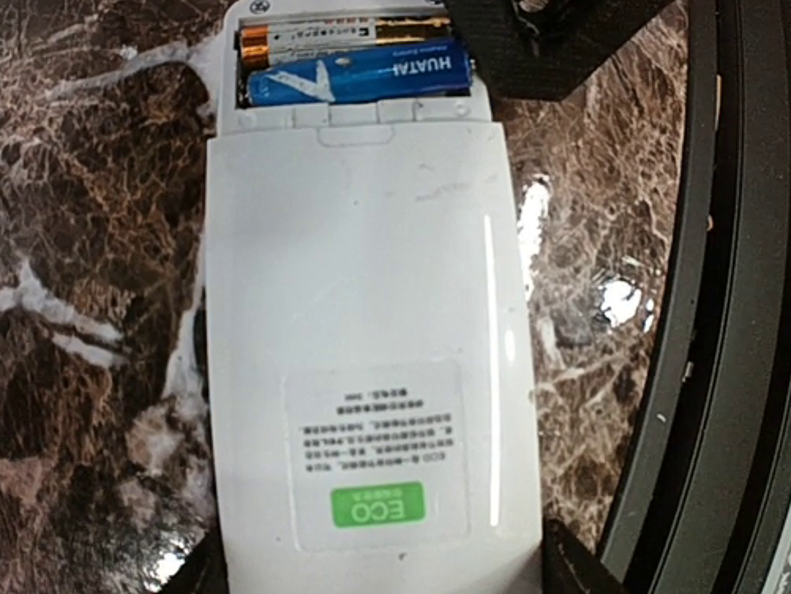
Relative to where the gripper currently aims, the gold battery seen at (283, 41) lies 2.1 cm left and 8.6 cm up.
Measured along the approach axis, the fingertips are short of the gold battery seen at (283, 41) by 4.6 cm.
The horizontal offset in the image from the tool tip to the blue battery seen at (423, 68) is 0.6 cm right.
Looking through the wrist camera, the vertical separation between the gripper's forward line and the blue battery seen at (423, 68) is 8.1 cm up.
